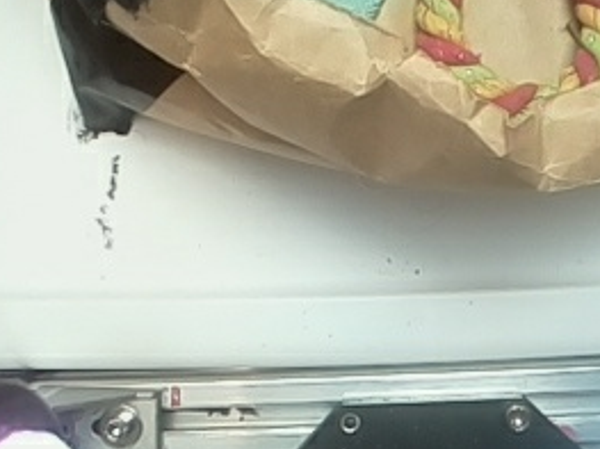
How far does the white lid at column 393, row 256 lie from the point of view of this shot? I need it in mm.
291 mm
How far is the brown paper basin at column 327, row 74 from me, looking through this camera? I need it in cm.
17.9 cm
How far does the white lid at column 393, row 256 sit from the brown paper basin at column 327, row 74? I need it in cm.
12.6 cm
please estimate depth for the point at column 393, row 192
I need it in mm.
291 mm
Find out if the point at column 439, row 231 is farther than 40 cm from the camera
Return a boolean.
False
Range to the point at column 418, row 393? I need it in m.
0.292 m
